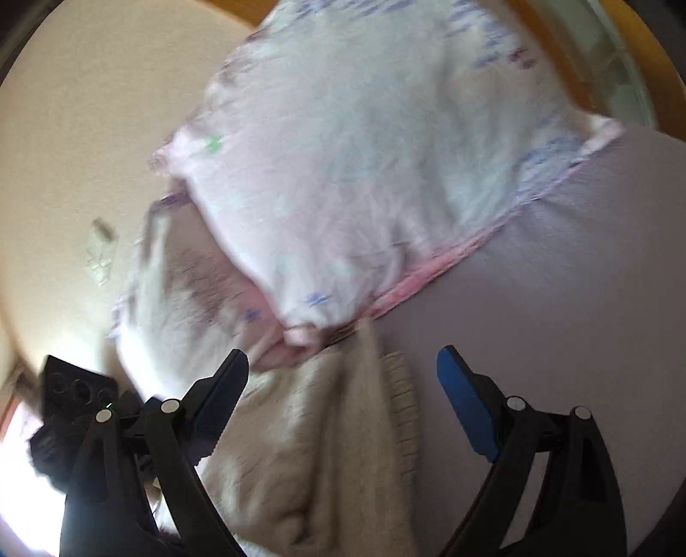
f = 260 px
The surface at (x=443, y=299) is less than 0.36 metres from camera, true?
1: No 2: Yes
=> 2
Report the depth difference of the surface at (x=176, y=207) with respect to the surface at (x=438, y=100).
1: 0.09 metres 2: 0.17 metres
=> 2
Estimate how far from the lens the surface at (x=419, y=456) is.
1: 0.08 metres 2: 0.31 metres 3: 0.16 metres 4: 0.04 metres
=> 3
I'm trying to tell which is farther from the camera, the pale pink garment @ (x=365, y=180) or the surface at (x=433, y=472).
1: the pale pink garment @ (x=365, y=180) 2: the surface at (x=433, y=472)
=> 1
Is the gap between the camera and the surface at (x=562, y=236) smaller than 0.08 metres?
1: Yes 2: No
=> 2
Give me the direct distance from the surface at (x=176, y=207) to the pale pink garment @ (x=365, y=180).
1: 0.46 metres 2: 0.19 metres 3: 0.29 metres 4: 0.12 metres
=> 3
